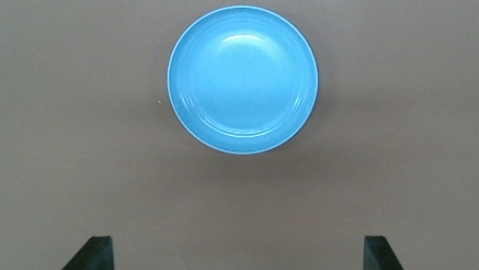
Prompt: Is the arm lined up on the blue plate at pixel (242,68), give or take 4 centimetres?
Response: nope

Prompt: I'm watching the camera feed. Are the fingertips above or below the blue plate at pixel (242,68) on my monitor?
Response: below

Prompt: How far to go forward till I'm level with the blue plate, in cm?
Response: 41.3

